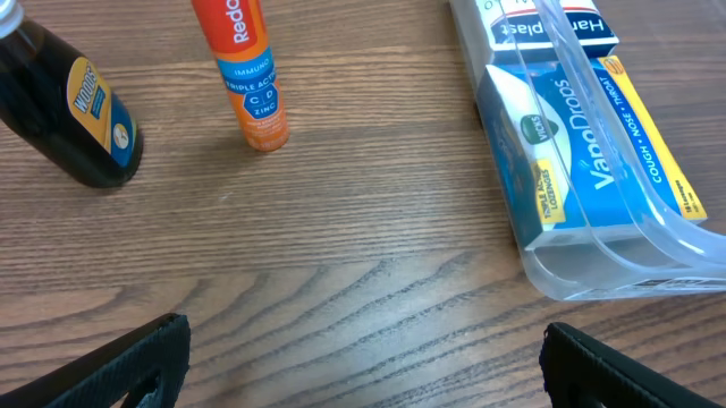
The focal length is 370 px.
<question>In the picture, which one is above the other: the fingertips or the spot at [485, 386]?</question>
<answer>the fingertips</answer>
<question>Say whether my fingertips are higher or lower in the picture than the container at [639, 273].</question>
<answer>lower</answer>
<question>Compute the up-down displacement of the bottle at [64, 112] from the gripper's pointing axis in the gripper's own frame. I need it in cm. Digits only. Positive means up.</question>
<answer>+3.8</answer>
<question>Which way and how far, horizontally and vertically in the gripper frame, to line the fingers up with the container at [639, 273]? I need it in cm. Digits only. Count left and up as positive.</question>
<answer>(-11.5, -2.0)</answer>
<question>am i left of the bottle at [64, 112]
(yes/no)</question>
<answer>no</answer>
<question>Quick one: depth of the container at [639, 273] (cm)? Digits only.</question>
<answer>15.2</answer>
